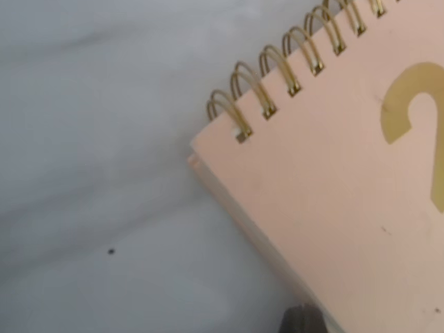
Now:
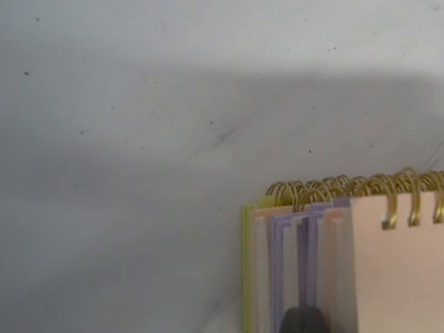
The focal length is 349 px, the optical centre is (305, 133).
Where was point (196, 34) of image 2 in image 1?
out of view
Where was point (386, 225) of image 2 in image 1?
moved
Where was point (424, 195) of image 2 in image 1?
moved
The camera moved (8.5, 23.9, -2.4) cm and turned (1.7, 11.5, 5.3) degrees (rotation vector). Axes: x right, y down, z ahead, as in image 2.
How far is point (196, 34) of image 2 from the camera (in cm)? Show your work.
Same point in image 1: out of view, so can't triangulate
Depth by eye ≈ 13.6 cm
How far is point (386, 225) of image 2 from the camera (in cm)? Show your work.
Same point in image 1: it moved, so can't triangulate
Depth by eye ≈ 9.5 cm
